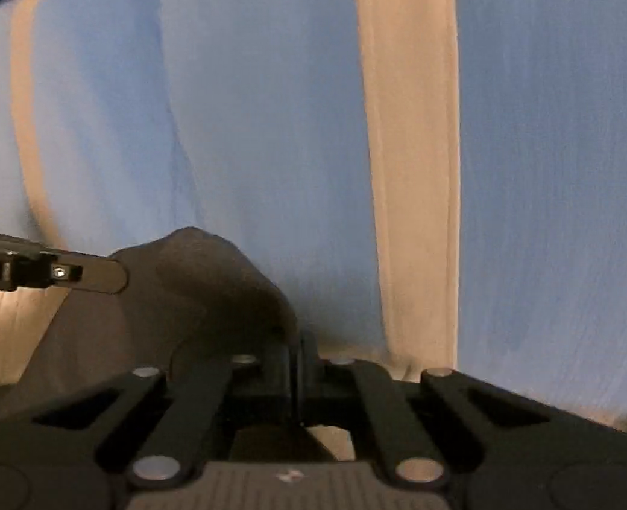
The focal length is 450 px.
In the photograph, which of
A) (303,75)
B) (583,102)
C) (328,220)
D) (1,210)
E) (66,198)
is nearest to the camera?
(583,102)

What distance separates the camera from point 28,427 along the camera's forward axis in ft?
0.194

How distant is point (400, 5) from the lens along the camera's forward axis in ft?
0.490

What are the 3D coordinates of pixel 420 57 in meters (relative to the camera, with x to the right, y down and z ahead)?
(0.041, -0.074, 0.154)

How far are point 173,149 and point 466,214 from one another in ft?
0.707

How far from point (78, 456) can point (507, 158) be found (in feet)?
0.511

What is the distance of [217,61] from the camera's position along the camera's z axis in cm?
22.1

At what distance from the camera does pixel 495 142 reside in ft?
0.495

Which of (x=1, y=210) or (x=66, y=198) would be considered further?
(x=1, y=210)

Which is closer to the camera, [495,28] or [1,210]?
[495,28]

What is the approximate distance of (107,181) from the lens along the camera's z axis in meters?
0.322

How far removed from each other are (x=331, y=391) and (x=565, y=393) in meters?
0.160

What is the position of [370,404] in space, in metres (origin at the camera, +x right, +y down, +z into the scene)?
(0.010, 0.027, 0.078)

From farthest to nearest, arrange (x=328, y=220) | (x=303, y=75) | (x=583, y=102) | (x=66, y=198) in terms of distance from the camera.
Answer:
(x=66, y=198)
(x=328, y=220)
(x=303, y=75)
(x=583, y=102)

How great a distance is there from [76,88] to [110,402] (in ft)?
1.056

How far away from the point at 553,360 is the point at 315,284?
0.133m

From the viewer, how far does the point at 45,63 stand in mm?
316

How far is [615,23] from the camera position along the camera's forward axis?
0.347ft

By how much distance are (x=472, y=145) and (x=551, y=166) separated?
0.031m

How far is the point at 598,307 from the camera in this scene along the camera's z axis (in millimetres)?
157

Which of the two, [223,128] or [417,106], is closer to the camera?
[417,106]

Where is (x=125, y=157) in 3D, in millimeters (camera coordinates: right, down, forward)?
(-140, -72, 309)

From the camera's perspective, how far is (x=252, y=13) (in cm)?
19.3
